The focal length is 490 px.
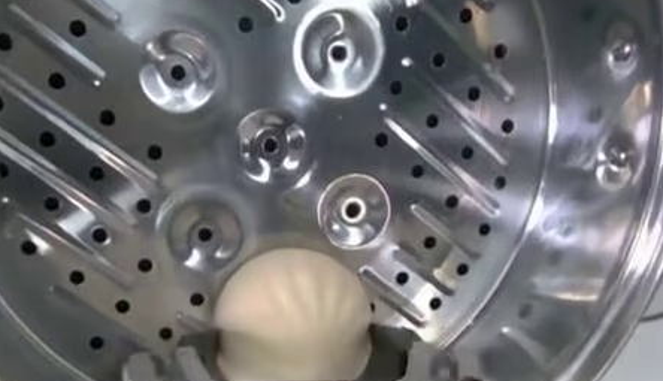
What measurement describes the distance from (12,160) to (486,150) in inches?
9.06

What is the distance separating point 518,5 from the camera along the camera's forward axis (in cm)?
25.1

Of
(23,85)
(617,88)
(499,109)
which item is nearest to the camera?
(23,85)

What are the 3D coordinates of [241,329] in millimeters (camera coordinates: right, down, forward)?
(-42, 65, 222)

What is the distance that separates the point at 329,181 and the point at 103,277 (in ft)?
0.410

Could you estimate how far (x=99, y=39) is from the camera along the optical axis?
20.5 centimetres

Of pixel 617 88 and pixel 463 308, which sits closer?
pixel 617 88

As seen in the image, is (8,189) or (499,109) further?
(499,109)

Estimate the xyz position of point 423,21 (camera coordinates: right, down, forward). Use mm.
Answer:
(43, -79, 245)

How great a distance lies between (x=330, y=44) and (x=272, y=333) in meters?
0.137

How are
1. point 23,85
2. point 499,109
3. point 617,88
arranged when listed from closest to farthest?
point 23,85 < point 617,88 < point 499,109

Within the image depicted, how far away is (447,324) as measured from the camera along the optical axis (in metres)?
0.275

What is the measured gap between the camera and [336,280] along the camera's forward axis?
0.237 metres

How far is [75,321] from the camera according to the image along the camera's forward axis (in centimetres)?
23.8

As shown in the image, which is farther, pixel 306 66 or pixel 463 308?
pixel 463 308

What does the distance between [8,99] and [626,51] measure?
0.262m

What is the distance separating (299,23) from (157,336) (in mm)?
172

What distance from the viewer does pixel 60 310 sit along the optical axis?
0.236 metres

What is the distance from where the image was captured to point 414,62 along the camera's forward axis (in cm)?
24.7

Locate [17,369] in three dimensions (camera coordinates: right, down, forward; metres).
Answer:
(-0.148, 0.084, 0.212)

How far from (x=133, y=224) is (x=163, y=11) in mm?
94

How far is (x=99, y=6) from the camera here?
20.4 centimetres

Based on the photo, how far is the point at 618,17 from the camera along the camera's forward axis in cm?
22.0
